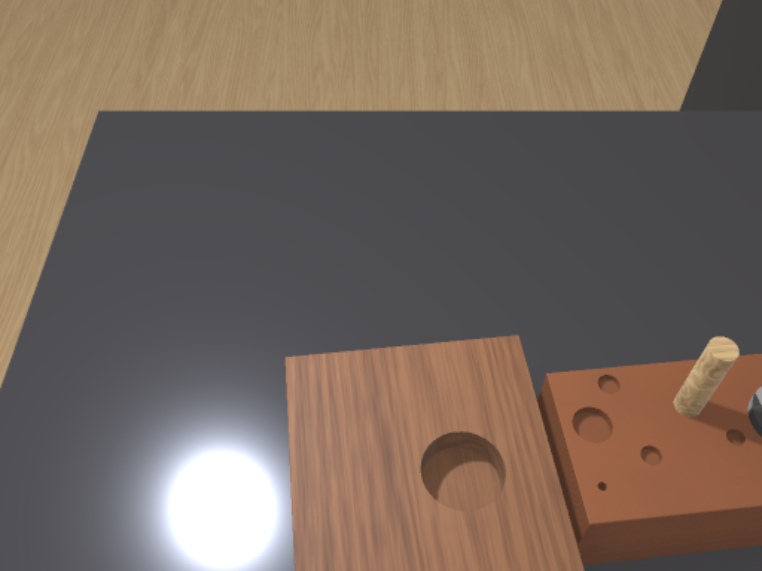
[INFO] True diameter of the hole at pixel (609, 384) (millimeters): 15
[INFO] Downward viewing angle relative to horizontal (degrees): 52
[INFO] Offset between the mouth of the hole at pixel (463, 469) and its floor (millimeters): 24
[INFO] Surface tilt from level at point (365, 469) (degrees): 0
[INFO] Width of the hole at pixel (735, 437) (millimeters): 12
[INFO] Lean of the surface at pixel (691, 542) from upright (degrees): 0
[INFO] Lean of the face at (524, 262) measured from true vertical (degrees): 90
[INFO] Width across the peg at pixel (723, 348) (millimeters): 18
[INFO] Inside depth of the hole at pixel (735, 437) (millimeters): 6
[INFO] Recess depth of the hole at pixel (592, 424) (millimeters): 7
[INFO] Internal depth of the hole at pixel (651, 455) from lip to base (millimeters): 5
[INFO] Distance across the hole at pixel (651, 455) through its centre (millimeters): 13
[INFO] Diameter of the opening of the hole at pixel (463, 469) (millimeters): 54
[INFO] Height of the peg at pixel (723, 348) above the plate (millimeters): 67
